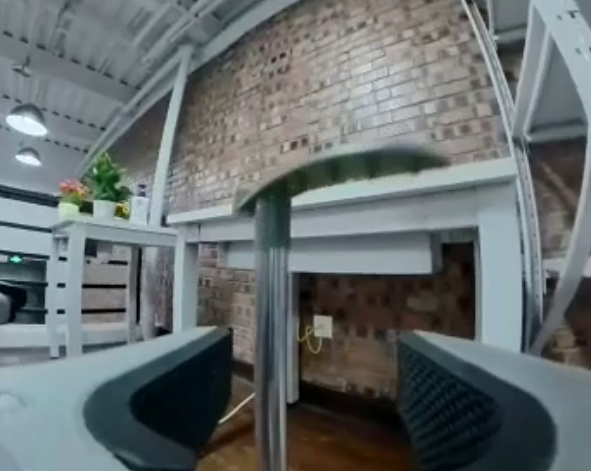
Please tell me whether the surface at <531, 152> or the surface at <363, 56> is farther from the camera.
The surface at <363, 56>.

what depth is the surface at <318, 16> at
Approximately 123.5 centimeters.

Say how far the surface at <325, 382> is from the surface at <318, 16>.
Approximately 193.9 centimeters.

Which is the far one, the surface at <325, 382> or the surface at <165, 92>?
The surface at <165, 92>.

